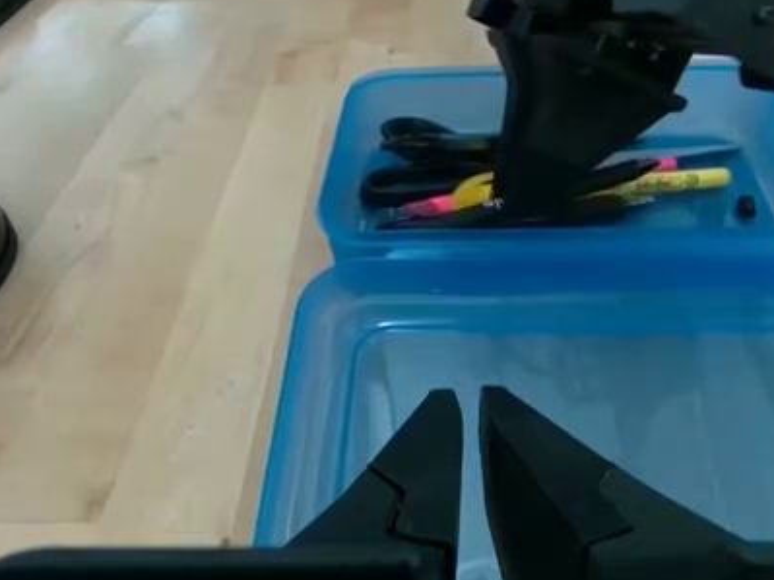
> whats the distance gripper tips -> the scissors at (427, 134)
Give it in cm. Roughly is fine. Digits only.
24
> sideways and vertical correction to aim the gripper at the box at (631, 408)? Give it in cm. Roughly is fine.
right: 8 / down: 6
